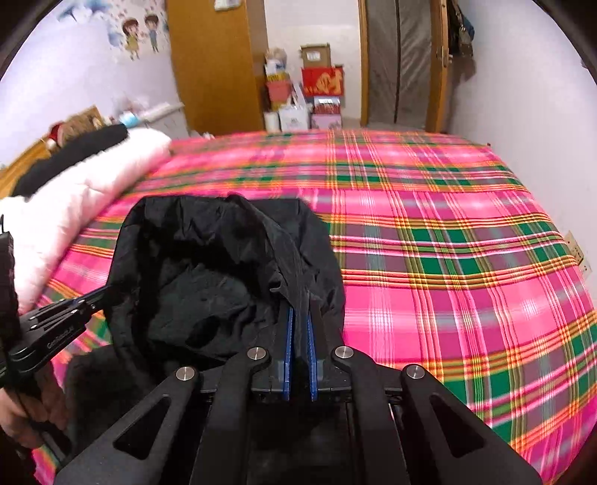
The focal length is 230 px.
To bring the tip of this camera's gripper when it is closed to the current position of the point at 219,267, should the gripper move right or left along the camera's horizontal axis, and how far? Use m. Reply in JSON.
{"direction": "left", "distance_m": 0.077}

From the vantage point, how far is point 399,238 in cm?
36.2

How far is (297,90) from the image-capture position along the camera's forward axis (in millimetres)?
1806

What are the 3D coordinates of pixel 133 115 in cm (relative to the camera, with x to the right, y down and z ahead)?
(-100.8, -82.2, 95.0)

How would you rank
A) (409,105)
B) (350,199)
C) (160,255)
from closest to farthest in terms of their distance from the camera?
1. (160,255)
2. (350,199)
3. (409,105)

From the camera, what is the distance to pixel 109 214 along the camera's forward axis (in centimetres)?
55.3

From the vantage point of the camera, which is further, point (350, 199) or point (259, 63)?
point (259, 63)

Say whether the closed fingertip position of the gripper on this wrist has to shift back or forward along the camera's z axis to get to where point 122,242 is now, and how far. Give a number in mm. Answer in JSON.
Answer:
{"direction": "forward", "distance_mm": 68}

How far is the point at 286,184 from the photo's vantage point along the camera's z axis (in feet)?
1.719

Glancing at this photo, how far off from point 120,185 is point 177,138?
85.3 cm

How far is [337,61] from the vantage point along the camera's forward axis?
163.3 cm

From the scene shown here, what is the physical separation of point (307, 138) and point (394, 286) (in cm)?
64.5

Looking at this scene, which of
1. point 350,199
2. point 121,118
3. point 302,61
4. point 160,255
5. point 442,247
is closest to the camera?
point 160,255

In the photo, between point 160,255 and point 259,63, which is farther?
point 259,63

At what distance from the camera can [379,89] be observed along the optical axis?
6.419 feet

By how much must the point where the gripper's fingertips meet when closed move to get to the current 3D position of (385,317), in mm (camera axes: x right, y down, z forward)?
(114, 51, 138)

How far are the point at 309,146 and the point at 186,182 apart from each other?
0.406m

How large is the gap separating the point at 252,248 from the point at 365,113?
2.436 meters

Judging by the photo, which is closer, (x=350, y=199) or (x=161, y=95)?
(x=350, y=199)

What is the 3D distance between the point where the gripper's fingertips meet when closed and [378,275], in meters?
0.221

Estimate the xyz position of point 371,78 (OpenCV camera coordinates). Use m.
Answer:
(0.821, -1.852, 1.867)

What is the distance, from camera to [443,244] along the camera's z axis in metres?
0.339

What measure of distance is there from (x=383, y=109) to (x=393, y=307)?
264.4 cm

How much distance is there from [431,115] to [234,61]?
194.2 cm

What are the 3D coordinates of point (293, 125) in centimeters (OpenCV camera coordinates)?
(-2.3, -112.5, 186.6)

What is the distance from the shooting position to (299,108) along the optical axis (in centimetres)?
178.4

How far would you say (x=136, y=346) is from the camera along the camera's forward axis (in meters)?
0.152
